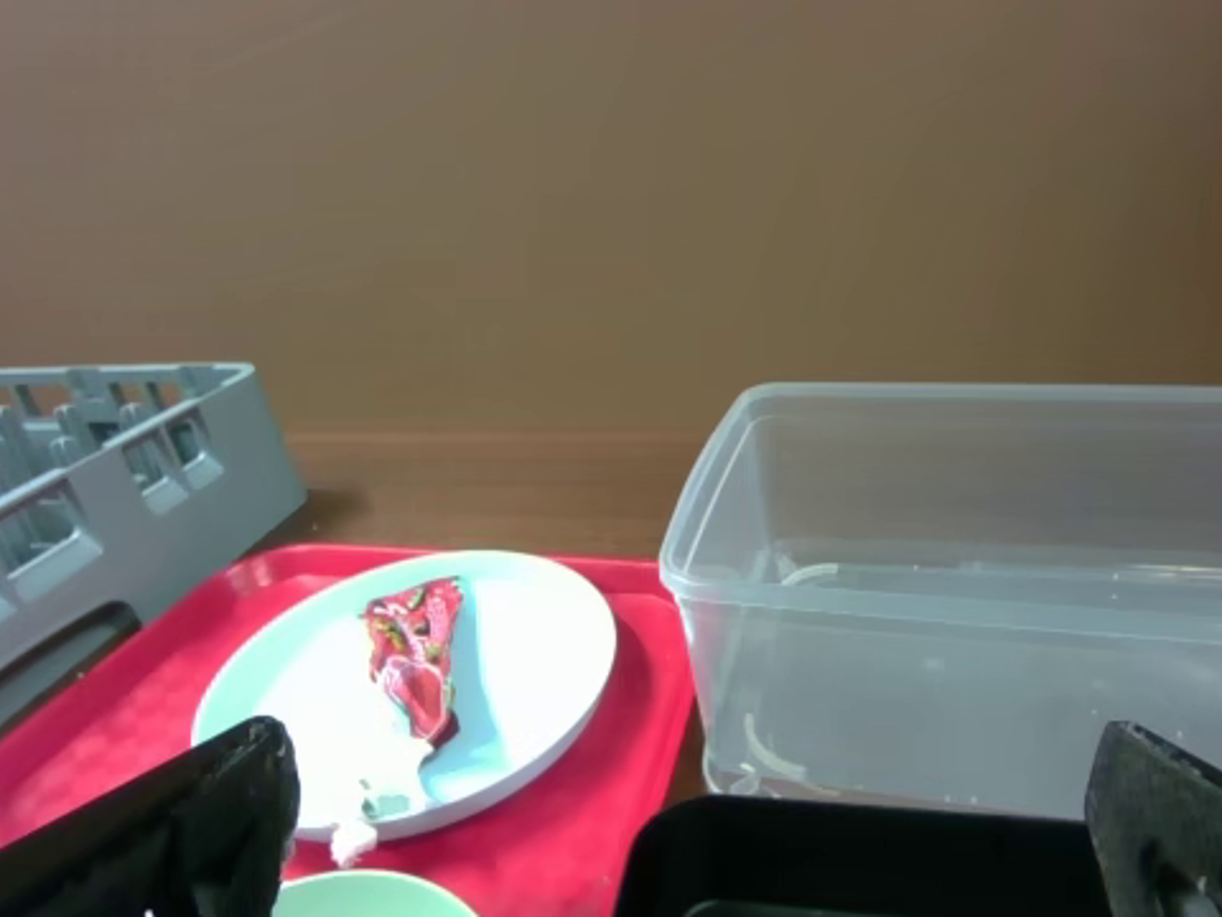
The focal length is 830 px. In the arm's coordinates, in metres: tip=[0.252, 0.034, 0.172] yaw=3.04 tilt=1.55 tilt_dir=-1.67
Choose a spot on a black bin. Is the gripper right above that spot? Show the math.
Black bin: pixel (907, 854)
Going straight down, the gripper lands: below the image
Error right in the image ≈ 0.056 m
Error up in the image ≈ 0.109 m
Image right, in the arm's axes = (cos(yaw), sin(yaw)) = (cos(3.04), sin(3.04)) = (-0.995, 0.101)
Image up, in the arm's axes = (-sin(yaw), cos(yaw)) = (-0.101, -0.995)
Move = error right × image right + error up × image up = 0.056 × (-0.995, 0.101) + 0.109 × (-0.101, -0.995) = (-0.067, -0.103) m
Goal = tip + move = (0.252, 0.034) + (-0.067, -0.103) = (0.185, -0.069) m
Length of the move = √((-0.067)² + (-0.103)²) = 0.123 m
Lined up (within 0.02 m)? 0.123 ≥ 0.02, so no
